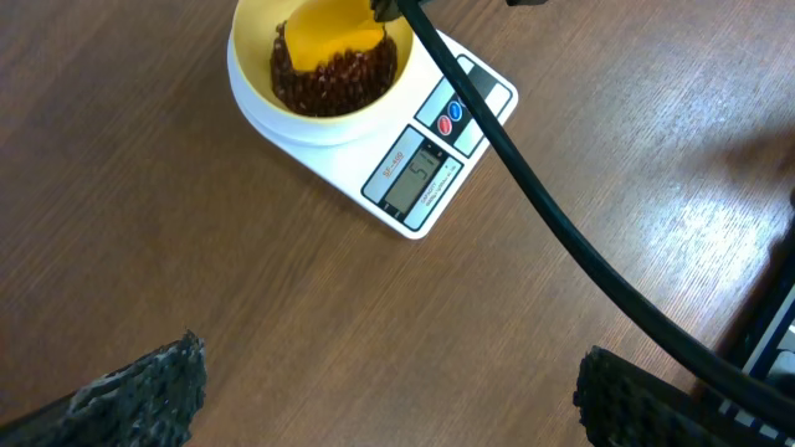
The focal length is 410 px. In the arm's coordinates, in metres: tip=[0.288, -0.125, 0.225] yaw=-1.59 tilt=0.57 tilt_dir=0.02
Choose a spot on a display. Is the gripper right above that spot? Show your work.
Display: pixel (417, 174)
Going straight down, the gripper lands at: (402, 299)
Error right in the image ≈ 0.012 m
Error up in the image ≈ 0.098 m
Image right, in the arm's axes = (cos(yaw), sin(yaw)) = (cos(-1.59), sin(-1.59)) = (-0.019, -1.000)
Image up, in the arm's axes = (-sin(yaw), cos(yaw)) = (1.000, -0.019)
Move = error right · image right + error up · image up = 0.012 · (-0.019, -1.000) + 0.098 · (1.000, -0.019) = (0.098, -0.014) m
Goal = tip + move = (0.288, -0.125) + (0.098, -0.014) = (0.386, -0.139) m
Length of the move = √(0.098² + (-0.014)²) = 0.099 m
Lined up (within 0.02 m)? 0.099 ≥ 0.02, so no
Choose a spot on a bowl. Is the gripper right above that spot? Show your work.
Bowl: pixel (255, 35)
Going straight down, the gripper lands at: (402, 299)
Error right in the image ≈ -0.106 m
Error up in the image ≈ 0.186 m
Image right, in the arm's axes = (cos(yaw), sin(yaw)) = (cos(-1.59), sin(-1.59)) = (-0.019, -1.000)
Image up, in the arm's axes = (-sin(yaw), cos(yaw)) = (1.000, -0.019)
Move = error right · image right + error up · image up = -0.106 · (-0.019, -1.000) + 0.186 · (1.000, -0.019) = (0.188, 0.102) m
Goal = tip + move = (0.288, -0.125) + (0.188, 0.102) = (0.476, -0.023) m
Length of the move = √(0.188² + 0.102²) = 0.214 m
Lined up (within 0.02 m)? 0.214 ≥ 0.02, so no
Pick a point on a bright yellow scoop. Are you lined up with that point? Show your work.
Bright yellow scoop: pixel (332, 26)
Going straight down, the gripper lands at: (402, 299)
Error right in the image ≈ -0.044 m
Error up in the image ≈ 0.173 m
Image right, in the arm's axes = (cos(yaw), sin(yaw)) = (cos(-1.59), sin(-1.59)) = (-0.019, -1.000)
Image up, in the arm's axes = (-sin(yaw), cos(yaw)) = (1.000, -0.019)
Move = error right · image right + error up · image up = -0.044 · (-0.019, -1.000) + 0.173 · (1.000, -0.019) = (0.174, 0.041) m
Goal = tip + move = (0.288, -0.125) + (0.174, 0.041) = (0.462, -0.084) m
Length of the move = √(0.174² + 0.041²) = 0.179 m
Lined up (within 0.02 m)? 0.179 ≥ 0.02, so no
